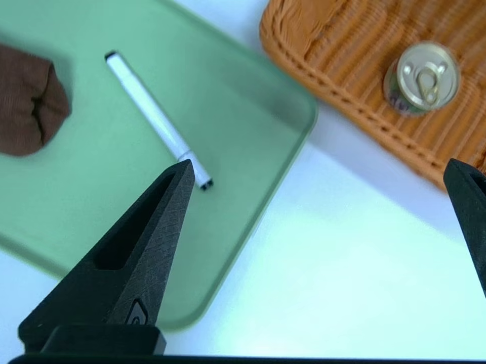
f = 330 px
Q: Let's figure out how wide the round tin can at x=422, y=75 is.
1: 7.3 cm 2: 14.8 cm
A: 1
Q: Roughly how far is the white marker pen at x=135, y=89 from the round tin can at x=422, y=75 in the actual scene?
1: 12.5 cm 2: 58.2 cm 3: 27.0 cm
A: 3
